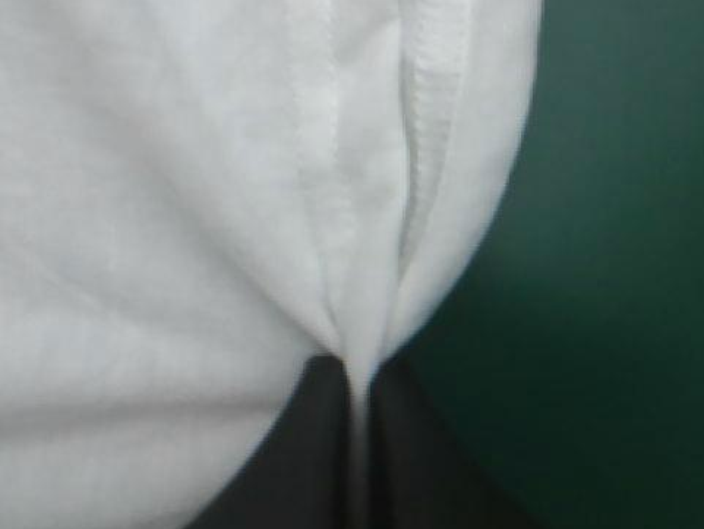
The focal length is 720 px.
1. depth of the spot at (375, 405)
102 mm
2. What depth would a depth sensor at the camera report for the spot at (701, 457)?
123 mm
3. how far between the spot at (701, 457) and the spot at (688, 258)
35 mm
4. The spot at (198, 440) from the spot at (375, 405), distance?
40 mm
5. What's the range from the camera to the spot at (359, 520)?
112 mm
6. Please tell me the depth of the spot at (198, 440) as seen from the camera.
127 mm
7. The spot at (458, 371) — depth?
121 mm
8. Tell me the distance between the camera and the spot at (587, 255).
114 mm
